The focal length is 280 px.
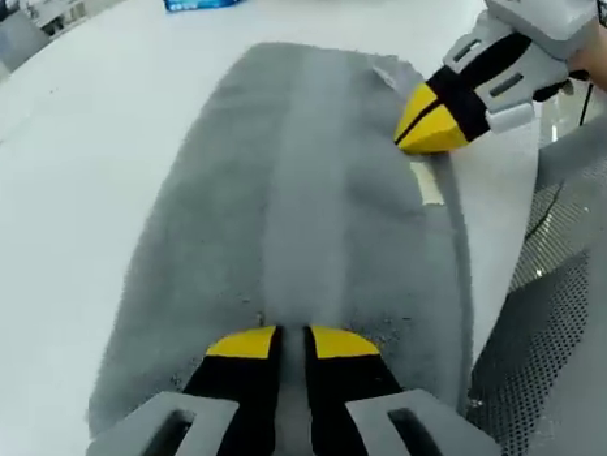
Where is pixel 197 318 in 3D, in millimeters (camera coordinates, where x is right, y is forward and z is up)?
(-51, 122, -45)

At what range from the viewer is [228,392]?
0.225 feet

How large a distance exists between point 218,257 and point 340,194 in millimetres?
77

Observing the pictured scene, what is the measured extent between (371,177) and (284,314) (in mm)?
95

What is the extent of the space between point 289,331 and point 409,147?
5.42 inches

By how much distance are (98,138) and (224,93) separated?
13.0cm

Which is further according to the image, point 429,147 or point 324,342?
point 429,147

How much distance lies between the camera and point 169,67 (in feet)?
0.828

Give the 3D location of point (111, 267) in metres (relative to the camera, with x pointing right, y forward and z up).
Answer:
(-0.118, 0.140, -0.026)

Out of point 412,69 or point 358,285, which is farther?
point 412,69

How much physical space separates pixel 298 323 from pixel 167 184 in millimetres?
122

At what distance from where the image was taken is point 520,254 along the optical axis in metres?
0.149

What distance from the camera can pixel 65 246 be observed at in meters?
0.144

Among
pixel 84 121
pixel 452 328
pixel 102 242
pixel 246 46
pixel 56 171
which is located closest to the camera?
pixel 452 328

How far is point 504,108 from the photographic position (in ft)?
0.376

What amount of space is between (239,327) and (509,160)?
250 millimetres

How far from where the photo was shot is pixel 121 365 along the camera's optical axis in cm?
10.8

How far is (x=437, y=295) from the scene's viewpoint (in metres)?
0.131

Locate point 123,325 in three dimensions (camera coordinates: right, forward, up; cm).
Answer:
(-9.7, 12.1, -5.5)

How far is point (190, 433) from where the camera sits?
49 millimetres

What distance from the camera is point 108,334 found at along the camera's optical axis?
0.397 ft

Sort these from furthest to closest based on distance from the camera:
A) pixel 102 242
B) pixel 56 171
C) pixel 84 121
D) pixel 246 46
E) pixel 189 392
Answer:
pixel 246 46 → pixel 84 121 → pixel 56 171 → pixel 102 242 → pixel 189 392

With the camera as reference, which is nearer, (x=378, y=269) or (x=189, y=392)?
(x=189, y=392)
